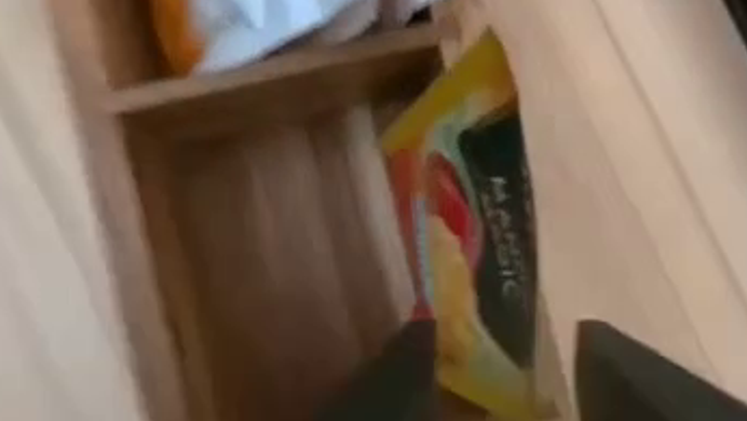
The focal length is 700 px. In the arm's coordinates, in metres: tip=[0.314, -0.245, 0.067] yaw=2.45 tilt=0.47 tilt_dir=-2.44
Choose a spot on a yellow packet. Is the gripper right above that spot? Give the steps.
Yellow packet: pixel (473, 260)
Where the gripper would land: (504, 346)
Gap right in the image ≈ -0.004 m
Gap up in the image ≈ 0.015 m
Image right, in the arm's axes = (cos(yaw), sin(yaw)) = (cos(2.45), sin(2.45)) = (-0.770, 0.638)
Image up, in the arm's axes = (-sin(yaw), cos(yaw)) = (-0.638, -0.770)
Move = gap right × image right + gap up × image up = -0.004 × (-0.770, 0.638) + 0.015 × (-0.638, -0.770) = (-0.006, -0.014) m
Target = tip + move = (0.314, -0.245) + (-0.006, -0.014) = (0.308, -0.259) m
Distance to move = √((-0.006)² + (-0.014)²) = 0.015 m
Lined up (within 0.02 m)? 0.015 < 0.02, so yes
